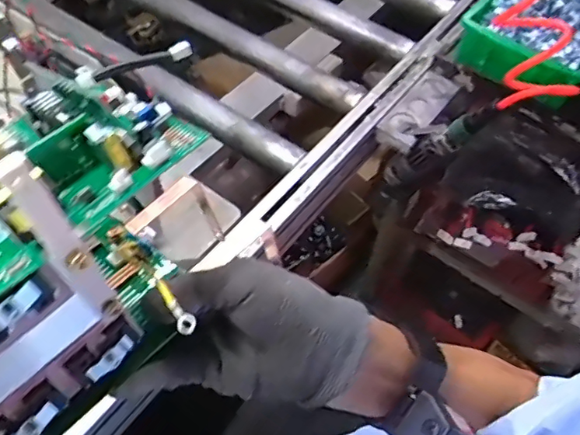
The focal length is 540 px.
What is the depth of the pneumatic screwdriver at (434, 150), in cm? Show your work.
Edge pixels: (387, 184), (497, 103)
Actual size across the view: about 18.4 cm
Size in pixels = sqrt((497 - 387)^2 + (184 - 103)^2) = 137 px
Depth = focal length * actual size / size in pixels = 540 * 18.4 / 137 = 72.5 cm
